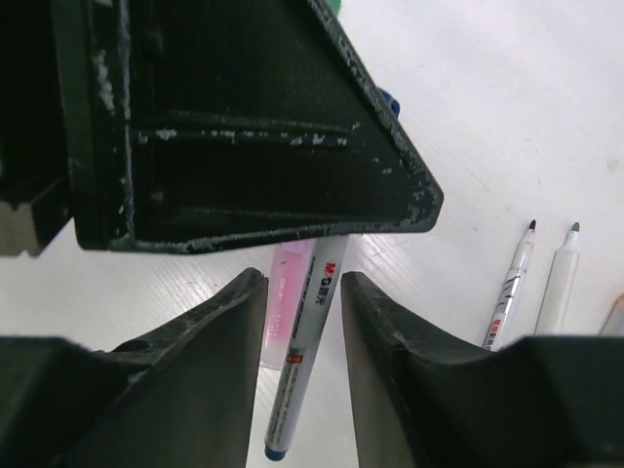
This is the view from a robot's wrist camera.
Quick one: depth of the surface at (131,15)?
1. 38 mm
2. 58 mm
2. 58 mm
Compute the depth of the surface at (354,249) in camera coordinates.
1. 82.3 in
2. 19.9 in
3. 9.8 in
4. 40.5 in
3. 9.8 in
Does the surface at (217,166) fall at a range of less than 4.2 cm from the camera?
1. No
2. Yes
1. No
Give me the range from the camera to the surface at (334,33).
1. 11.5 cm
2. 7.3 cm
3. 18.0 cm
2. 7.3 cm
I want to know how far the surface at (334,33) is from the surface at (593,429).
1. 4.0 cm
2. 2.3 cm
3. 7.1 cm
3. 7.1 cm
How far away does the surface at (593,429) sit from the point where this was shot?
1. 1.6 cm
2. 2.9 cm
2. 2.9 cm
